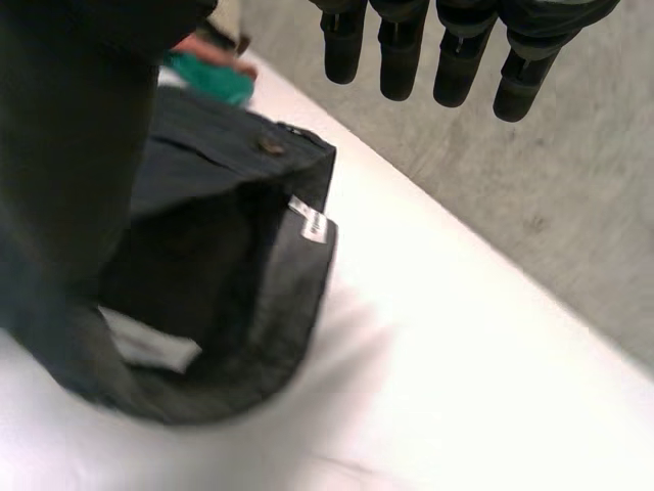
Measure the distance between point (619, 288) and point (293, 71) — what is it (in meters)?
0.683

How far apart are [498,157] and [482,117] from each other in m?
0.067

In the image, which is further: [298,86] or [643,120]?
[298,86]

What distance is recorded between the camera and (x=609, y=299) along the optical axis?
56.8cm

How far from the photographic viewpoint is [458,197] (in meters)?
0.669

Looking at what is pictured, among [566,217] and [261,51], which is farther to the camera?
[261,51]

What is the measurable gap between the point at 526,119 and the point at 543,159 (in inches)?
2.50

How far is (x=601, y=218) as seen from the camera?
1.822 ft

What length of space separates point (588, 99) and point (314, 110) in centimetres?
44.0

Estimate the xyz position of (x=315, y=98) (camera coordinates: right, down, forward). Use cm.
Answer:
(-1.6, -28.4, 79.8)

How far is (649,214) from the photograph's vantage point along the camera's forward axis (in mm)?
523

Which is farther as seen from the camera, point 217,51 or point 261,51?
point 261,51

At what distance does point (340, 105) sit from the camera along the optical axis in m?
0.770

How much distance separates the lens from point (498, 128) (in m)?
0.614

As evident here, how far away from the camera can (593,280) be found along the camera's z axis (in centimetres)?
57.5

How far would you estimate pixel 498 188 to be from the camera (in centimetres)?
62.9

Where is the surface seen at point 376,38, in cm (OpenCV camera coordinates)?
(9.3, -35.7, 70.2)
